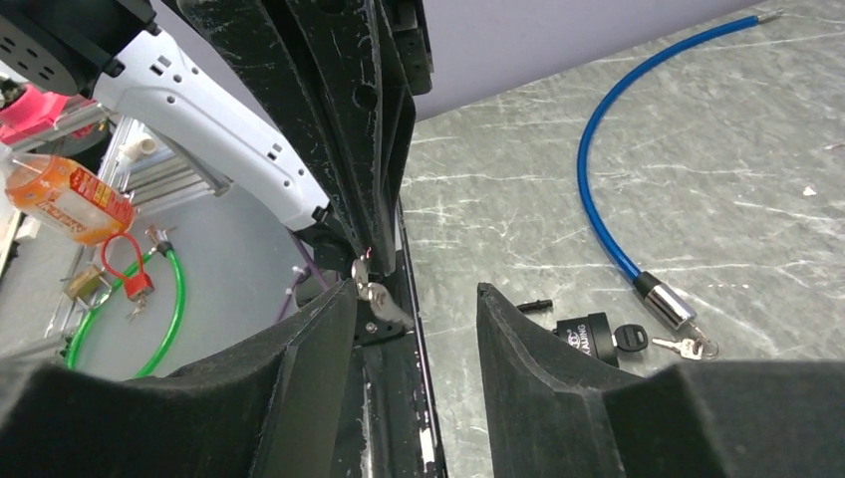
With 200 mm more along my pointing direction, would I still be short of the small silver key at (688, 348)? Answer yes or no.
no
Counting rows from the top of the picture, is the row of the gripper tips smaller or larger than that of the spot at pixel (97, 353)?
Smaller.
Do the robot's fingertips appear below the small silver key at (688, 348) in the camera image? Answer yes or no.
No.
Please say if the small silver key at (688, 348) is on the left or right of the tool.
Right.
